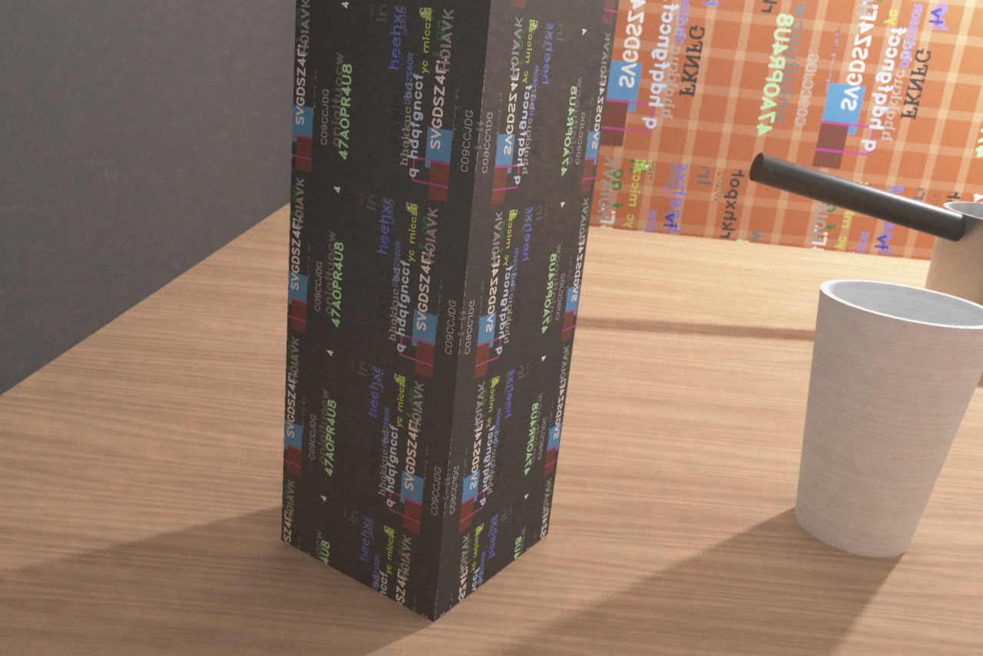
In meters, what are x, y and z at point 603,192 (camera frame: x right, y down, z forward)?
(0.126, -0.153, 0.969)

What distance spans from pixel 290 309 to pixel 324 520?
0.074 metres

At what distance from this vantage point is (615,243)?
2.963ft

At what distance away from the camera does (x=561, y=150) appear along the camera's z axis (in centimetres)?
26.9

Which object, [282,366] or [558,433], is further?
[282,366]

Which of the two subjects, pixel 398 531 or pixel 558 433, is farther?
pixel 558 433

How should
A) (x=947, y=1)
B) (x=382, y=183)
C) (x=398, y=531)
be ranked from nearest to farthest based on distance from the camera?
(x=382, y=183) < (x=398, y=531) < (x=947, y=1)

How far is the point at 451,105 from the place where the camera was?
0.233 m

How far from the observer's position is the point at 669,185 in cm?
96.5

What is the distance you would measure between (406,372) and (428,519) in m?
0.047

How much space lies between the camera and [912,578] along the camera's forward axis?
0.331m

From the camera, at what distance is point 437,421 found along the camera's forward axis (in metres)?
0.258

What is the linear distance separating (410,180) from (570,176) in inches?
2.31

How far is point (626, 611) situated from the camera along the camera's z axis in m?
0.293

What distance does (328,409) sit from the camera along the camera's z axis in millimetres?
284

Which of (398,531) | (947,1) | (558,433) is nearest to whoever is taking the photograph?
(398,531)

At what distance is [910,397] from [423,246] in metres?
0.193

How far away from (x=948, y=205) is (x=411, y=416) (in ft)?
2.006

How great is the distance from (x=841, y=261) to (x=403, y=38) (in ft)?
2.624

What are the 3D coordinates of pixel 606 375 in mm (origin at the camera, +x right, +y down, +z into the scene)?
(69, 28, 515)

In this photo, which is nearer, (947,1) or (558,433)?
(558,433)

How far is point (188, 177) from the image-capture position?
24.59 inches

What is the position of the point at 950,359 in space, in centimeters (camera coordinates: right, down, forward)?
(16.5, 1.1, 31.0)
